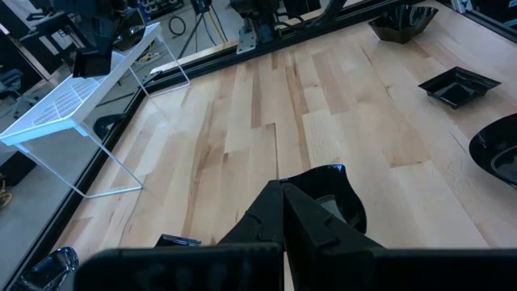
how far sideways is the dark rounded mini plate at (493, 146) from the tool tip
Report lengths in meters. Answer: right: 0.217 m
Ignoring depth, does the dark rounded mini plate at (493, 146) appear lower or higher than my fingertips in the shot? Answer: higher
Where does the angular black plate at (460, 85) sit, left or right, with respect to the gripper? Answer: right
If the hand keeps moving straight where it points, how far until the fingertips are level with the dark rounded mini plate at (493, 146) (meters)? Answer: 0.143 m
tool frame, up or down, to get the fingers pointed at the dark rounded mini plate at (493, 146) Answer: down
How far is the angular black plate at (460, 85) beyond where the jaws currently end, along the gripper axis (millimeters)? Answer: 262 mm
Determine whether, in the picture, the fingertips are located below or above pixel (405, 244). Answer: above
